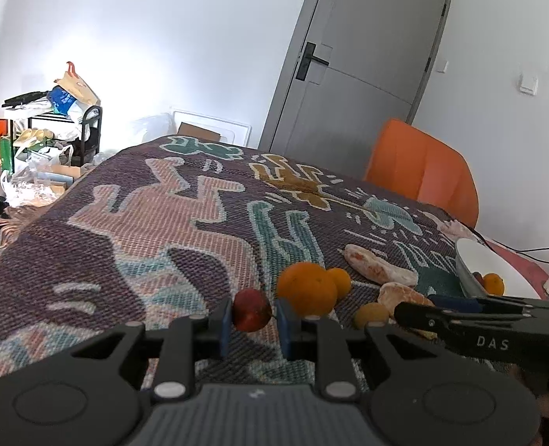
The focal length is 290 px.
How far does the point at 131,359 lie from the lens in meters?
0.071

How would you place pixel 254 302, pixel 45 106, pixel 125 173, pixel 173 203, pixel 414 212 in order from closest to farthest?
pixel 254 302 < pixel 173 203 < pixel 125 173 < pixel 414 212 < pixel 45 106

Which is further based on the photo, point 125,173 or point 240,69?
point 240,69

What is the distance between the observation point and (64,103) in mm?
1191

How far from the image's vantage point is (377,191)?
1.764 feet

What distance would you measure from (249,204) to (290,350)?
231 mm

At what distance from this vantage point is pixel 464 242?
35.5cm

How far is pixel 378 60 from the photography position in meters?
1.470

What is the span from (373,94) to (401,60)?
0.306m

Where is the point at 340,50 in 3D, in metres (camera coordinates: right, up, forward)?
(0.392, 0.989, 1.437)

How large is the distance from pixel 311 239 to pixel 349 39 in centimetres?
160.1

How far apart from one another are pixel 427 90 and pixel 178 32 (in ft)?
4.979

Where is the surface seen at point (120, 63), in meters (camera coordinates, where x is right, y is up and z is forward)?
(-0.883, 0.953, 1.351)

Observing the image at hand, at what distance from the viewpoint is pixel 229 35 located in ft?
4.452

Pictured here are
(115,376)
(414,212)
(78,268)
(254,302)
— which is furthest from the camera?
(414,212)

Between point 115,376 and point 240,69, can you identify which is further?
point 240,69

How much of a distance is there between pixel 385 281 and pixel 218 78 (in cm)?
155.2

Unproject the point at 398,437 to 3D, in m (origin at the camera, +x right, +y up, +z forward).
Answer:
(0.025, -0.040, 0.041)

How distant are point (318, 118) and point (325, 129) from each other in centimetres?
8.3

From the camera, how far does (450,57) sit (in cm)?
129.7

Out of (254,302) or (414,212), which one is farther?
(414,212)

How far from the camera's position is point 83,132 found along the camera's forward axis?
1.306 metres

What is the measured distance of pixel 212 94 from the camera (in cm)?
151.8
